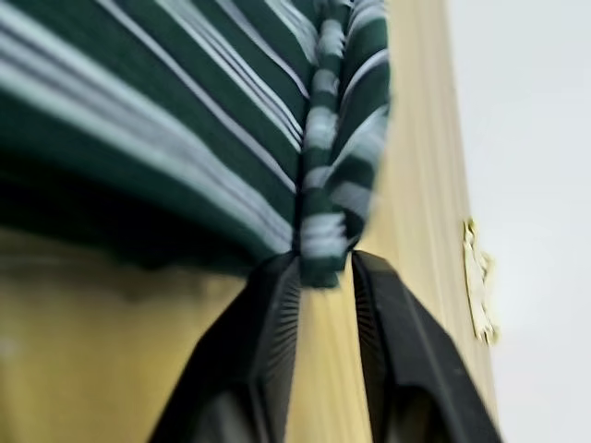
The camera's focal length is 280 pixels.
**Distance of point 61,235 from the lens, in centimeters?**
7.5

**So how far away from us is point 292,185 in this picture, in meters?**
0.122

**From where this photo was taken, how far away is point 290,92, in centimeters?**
13.2

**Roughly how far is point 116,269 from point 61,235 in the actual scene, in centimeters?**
1.6

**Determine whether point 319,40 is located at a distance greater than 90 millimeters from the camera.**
Yes

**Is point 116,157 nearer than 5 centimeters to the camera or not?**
No

